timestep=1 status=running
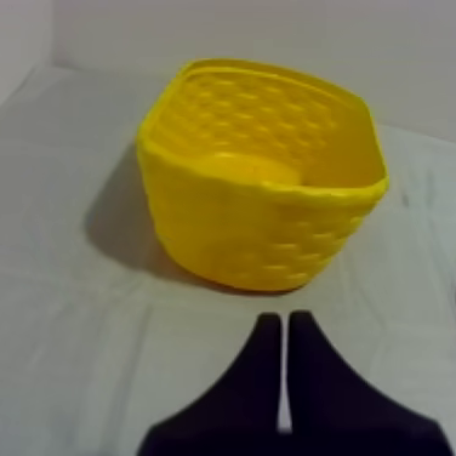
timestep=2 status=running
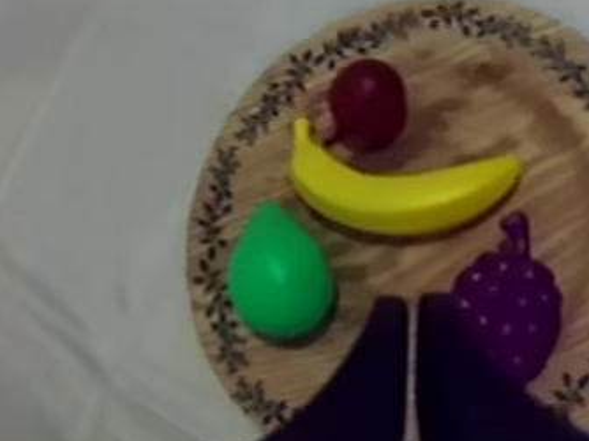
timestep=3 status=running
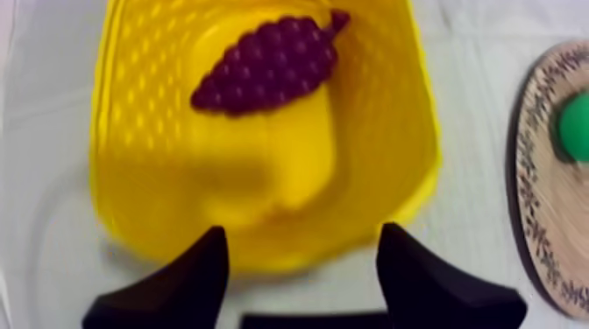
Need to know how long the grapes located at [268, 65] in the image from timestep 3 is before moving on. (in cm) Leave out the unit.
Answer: 12.8
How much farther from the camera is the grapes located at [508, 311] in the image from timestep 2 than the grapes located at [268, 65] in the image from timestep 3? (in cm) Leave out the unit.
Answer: 11.9
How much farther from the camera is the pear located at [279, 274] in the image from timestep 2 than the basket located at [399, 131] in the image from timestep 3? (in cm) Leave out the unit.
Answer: 19.4
